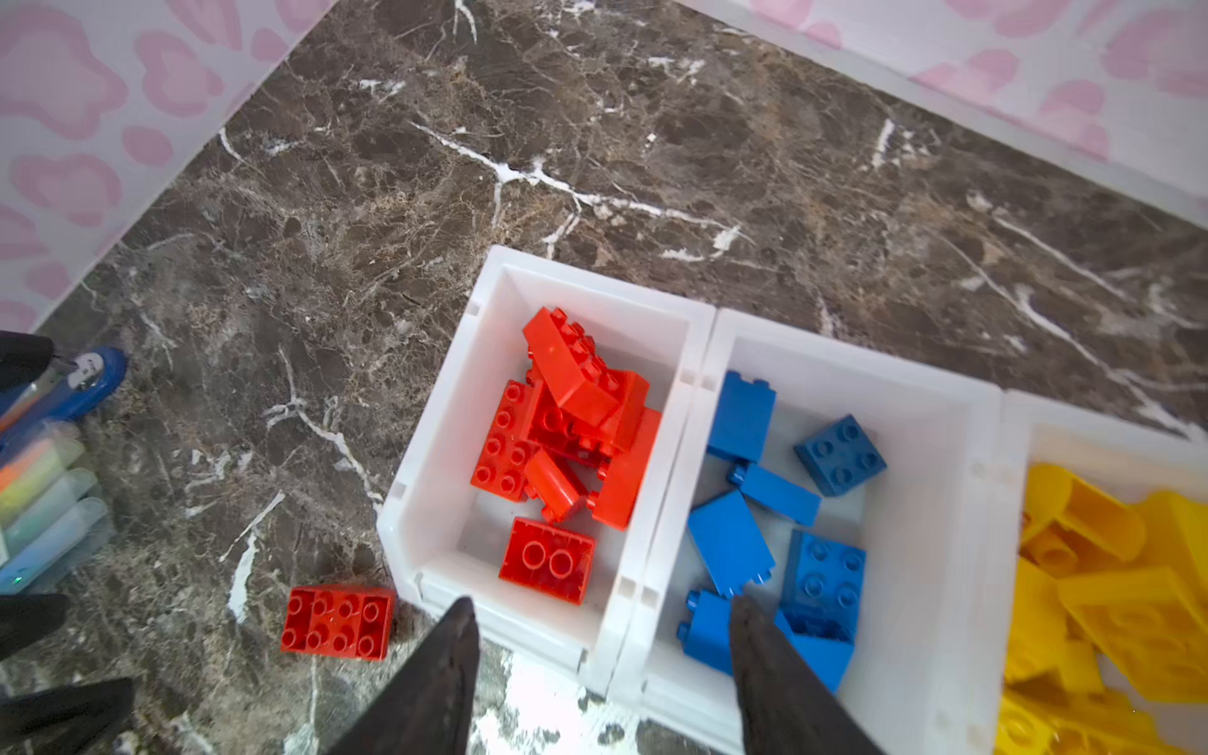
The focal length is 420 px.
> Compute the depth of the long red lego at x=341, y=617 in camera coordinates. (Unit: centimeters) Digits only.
24.1
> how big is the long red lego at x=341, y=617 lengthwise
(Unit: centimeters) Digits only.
6.3
